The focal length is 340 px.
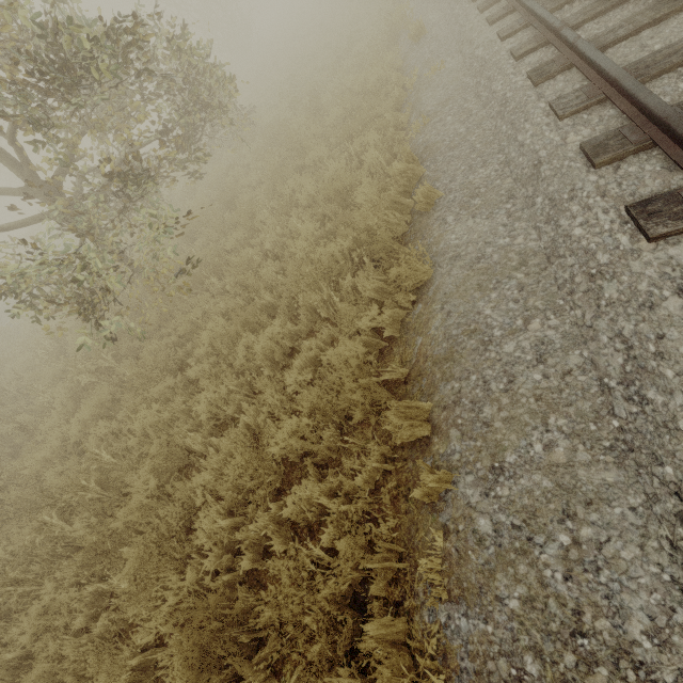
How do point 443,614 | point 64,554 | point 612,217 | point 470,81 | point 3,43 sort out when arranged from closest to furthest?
point 443,614 → point 612,217 → point 3,43 → point 64,554 → point 470,81

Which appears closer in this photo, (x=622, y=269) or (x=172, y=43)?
(x=622, y=269)

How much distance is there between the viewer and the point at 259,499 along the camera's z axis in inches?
128

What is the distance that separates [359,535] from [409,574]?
462mm

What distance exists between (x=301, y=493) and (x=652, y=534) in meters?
2.35

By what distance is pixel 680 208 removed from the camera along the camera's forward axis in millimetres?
2346

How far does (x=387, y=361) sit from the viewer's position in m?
3.79

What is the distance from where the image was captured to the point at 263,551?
3.29m

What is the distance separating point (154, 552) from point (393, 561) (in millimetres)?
2305

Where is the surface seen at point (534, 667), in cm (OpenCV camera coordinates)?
(93, 157, 164)

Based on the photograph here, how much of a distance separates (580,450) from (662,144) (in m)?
2.56

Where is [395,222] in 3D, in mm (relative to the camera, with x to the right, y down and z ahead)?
(724, -1599, 4590)

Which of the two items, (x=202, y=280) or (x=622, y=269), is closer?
(x=622, y=269)

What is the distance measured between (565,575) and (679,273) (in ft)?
6.40

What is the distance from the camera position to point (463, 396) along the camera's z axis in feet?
8.59

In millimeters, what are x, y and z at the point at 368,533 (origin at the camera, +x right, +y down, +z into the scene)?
(213, 1501, 2676)

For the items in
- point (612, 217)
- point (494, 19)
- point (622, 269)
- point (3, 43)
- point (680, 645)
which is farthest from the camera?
point (494, 19)

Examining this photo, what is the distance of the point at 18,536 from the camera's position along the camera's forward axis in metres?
4.64

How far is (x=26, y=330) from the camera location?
480 inches

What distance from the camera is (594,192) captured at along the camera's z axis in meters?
2.86

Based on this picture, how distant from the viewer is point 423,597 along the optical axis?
84.4 inches

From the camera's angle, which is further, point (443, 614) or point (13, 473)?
point (13, 473)

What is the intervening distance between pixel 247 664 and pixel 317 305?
3623 mm
